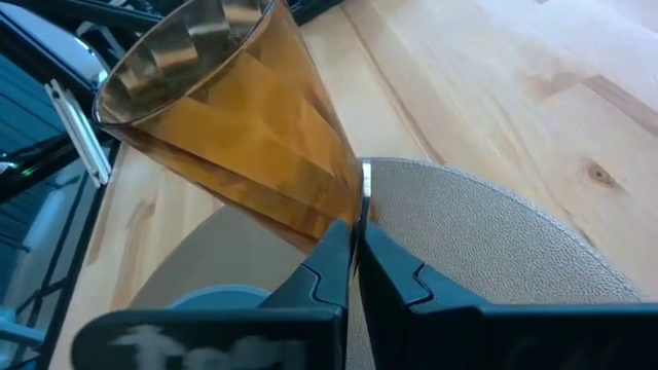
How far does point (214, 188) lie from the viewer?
0.448 feet

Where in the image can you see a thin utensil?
[364,195]

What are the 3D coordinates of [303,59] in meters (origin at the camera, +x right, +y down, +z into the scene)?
(-0.009, -0.049, 0.132)

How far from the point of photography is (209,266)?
10.98 inches

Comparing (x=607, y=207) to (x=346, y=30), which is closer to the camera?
(x=607, y=207)

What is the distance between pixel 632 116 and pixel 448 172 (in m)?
0.110

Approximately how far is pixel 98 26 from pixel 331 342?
571 millimetres

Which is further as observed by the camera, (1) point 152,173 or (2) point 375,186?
(1) point 152,173

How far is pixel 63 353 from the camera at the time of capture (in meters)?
0.296

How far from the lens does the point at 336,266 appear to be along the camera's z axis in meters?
0.074

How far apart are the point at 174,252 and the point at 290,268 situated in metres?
0.131

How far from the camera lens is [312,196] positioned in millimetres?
157

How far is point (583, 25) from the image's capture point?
253mm

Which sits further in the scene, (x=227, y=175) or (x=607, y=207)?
(x=607, y=207)

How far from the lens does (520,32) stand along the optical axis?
0.907 ft

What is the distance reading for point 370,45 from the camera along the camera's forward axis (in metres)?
0.360

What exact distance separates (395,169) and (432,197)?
0.128 feet

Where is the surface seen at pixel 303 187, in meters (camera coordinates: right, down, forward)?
(-0.011, 0.002, 0.151)
